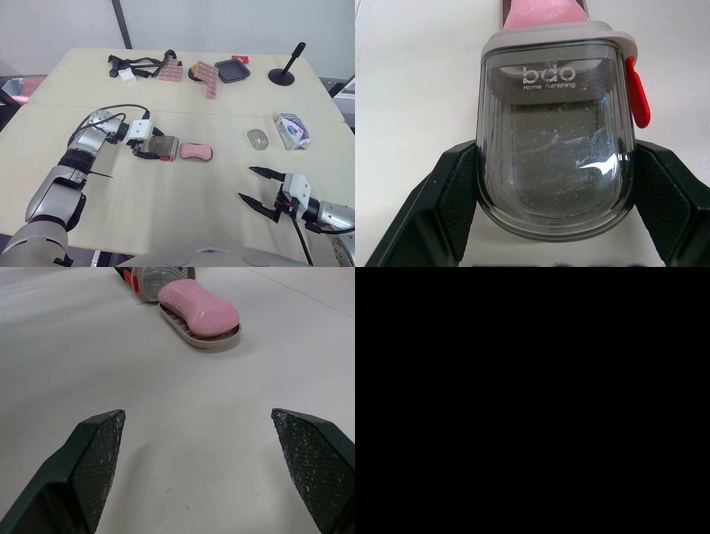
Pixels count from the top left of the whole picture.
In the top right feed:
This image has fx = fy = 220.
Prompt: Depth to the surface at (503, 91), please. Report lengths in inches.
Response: Its depth is about 3.5 in.

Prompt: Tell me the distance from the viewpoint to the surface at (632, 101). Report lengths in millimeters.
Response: The surface at (632, 101) sits about 93 mm away.

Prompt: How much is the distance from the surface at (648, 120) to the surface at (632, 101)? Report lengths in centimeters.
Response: That's roughly 1.2 cm.

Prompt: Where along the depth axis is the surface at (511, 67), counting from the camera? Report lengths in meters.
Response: About 0.089 m from the camera.

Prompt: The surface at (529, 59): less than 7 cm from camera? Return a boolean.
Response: False

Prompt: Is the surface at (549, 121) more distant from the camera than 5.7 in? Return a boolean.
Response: False

